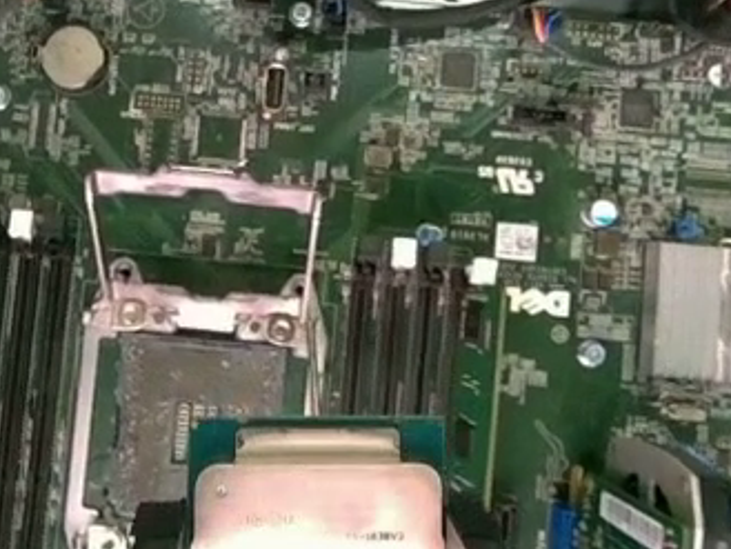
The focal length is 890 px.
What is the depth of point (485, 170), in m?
0.28
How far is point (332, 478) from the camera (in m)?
0.15
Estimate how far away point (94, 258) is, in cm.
27.9
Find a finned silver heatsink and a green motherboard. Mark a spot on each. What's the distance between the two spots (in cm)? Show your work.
Finned silver heatsink: at (721, 303), depth ≈ 26.6 cm
Green motherboard: at (474, 207), depth ≈ 27.9 cm
Gap in the image plane ≈ 7.8 cm
Depth gap = 27.9 - 26.6 = 1.3 cm
Straight-line distance = √(gap in the image plane² + depth gap²) = √(7.8² + 1.3²) = 7.9 cm
